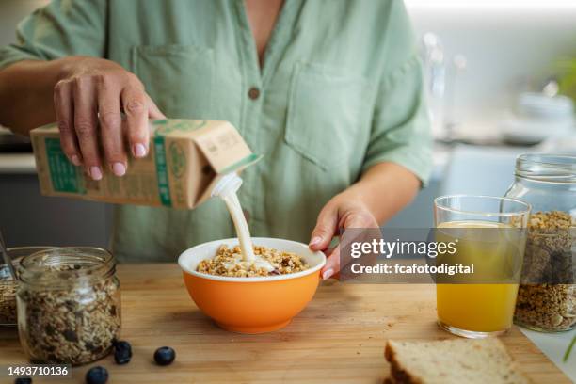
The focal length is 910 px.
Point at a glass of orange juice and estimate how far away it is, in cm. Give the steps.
Position in the image: (488, 257)
Endpoints: (475, 336), (485, 197)
Span in pixels = √((485 - 475)² + (336 - 197)²) = 139 px
Actual span ≈ 13.2 cm
Distance from the camera = focal length × actual span / span in pixels = 910 × 13.2 / 139 = 86.4 cm
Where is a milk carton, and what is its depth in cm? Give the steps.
Position in the image: (152, 173)
Endpoints: (38, 175), (260, 156)
Span in pixels = √((260 - 38)² + (175 - 156)²) = 223 px
Actual span ≈ 19.7 cm
Distance from the camera = focal length × actual span / span in pixels = 910 × 19.7 / 223 = 80.4 cm
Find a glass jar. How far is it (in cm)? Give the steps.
Position in the image: (68, 305)
Endpoints: (62, 362), (74, 248)
Span in pixels = √((74 - 62)² + (362 - 248)²) = 115 px
Actual span ≈ 10.1 cm
Distance from the camera = focal length × actual span / span in pixels = 910 × 10.1 / 115 = 79.9 cm
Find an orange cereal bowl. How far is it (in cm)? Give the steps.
Position in the image: (251, 290)
Endpoints: (187, 288), (317, 286)
Span in pixels = √((317 - 187)² + (288 - 286)²) = 130 px
Actual span ≈ 12.3 cm
Distance from the camera = focal length × actual span / span in pixels = 910 × 12.3 / 130 = 86.1 cm
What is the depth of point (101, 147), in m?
0.820
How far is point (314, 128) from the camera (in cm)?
113.8
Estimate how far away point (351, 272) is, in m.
0.991
